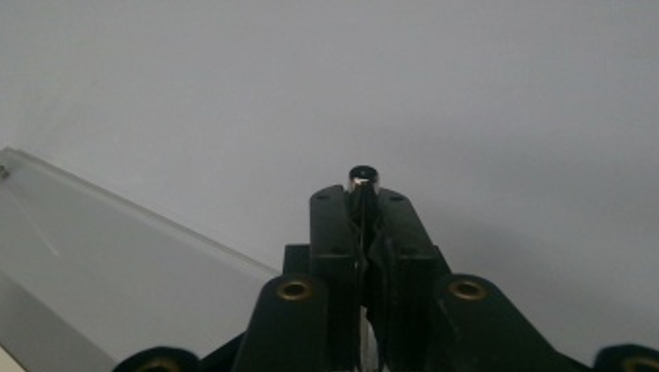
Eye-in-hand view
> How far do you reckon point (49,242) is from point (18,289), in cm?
2.3 cm.
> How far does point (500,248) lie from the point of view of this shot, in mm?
132 mm.
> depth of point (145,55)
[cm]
24.6 cm.
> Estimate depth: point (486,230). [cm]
13.7 cm.
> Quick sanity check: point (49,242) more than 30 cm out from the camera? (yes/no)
No.
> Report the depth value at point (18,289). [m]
0.181 m.
